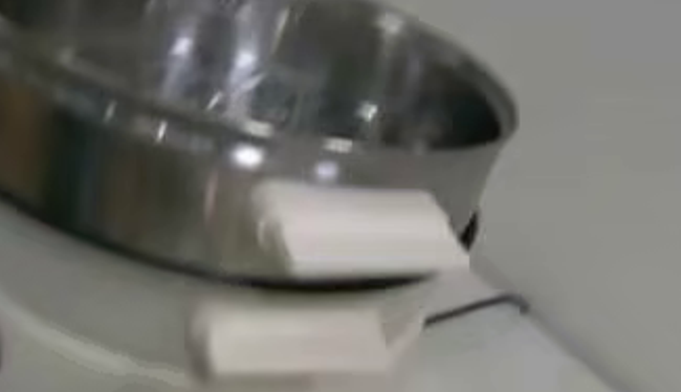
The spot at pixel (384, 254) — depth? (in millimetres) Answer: Along the camera's viewing axis, the spot at pixel (384, 254) is 279 mm out.
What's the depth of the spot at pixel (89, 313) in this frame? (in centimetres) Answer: The spot at pixel (89, 313) sits 31.0 cm from the camera.
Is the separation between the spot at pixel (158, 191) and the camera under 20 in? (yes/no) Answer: Yes
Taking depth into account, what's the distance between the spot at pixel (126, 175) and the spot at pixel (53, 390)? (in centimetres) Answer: The real-world distance between the spot at pixel (126, 175) and the spot at pixel (53, 390) is approximately 12.0 cm.
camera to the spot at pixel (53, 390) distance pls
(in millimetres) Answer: The range from the camera to the spot at pixel (53, 390) is 330 mm.
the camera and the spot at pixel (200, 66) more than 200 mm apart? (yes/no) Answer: Yes
